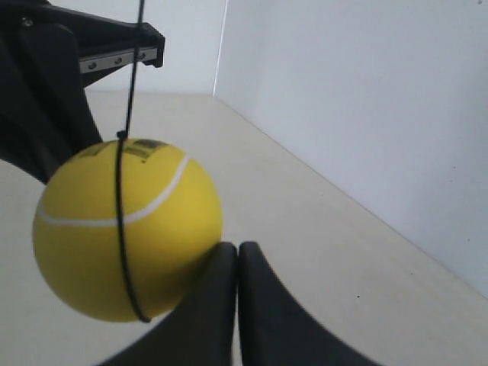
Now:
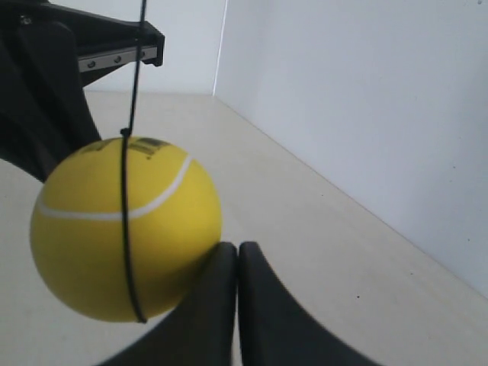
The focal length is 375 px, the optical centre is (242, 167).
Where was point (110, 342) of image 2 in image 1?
[111, 342]
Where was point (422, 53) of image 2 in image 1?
[422, 54]
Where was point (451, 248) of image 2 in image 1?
[451, 248]
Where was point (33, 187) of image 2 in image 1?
[34, 188]
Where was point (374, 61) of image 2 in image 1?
[374, 61]
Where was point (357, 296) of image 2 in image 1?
[357, 296]
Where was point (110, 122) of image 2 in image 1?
[110, 121]
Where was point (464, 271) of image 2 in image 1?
[464, 271]
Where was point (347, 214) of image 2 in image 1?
[347, 214]
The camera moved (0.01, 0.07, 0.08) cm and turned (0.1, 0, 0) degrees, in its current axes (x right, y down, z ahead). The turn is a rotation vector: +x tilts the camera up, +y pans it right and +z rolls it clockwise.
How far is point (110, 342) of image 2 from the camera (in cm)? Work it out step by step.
Match in image 1: (111, 342)
Lens distortion: small
Corrected for the turn = (111, 342) rotated by (-0.1, 0, 0) degrees = (111, 343)
Parallax in x = 111 - 110 = 1 px, too small to triangulate
Estimated depth ≈ 27.2 cm
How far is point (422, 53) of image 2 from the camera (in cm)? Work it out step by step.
Match in image 1: (422, 54)
Lens distortion: small
Corrected for the turn = (422, 54) rotated by (-0.1, 0, 0) degrees = (422, 55)
Parallax in y = 55 - 53 = 2 px, too small to triangulate
Estimated depth ≈ 43.4 cm
